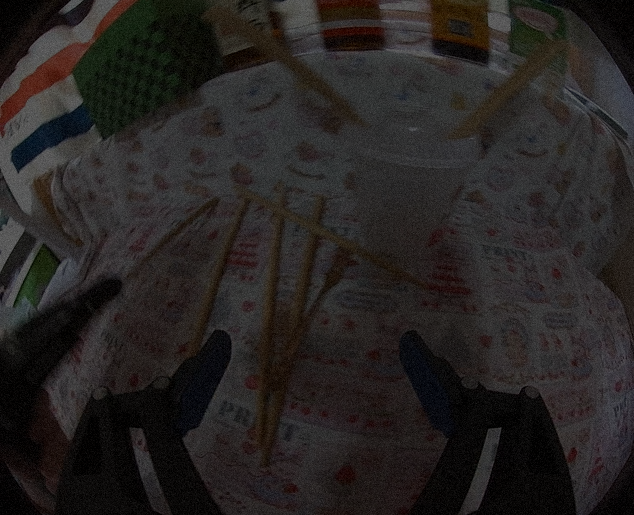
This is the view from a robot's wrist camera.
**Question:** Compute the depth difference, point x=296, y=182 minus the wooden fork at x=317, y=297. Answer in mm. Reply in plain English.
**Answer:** 79 millimeters farther.

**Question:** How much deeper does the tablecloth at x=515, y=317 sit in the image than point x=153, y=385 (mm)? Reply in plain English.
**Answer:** 69 millimeters.

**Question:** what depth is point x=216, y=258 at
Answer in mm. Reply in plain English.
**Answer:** That's 215 millimeters.

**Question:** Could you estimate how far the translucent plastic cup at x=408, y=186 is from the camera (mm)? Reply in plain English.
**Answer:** Looks like 127 millimeters.

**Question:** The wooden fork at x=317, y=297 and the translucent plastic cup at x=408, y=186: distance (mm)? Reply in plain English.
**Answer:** It comes to 98 millimeters.

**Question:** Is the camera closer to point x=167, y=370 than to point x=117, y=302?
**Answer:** Yes.

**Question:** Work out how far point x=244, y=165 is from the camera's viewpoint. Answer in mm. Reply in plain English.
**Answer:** Around 244 millimeters.

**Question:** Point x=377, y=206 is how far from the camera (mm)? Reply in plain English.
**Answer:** About 159 millimeters.

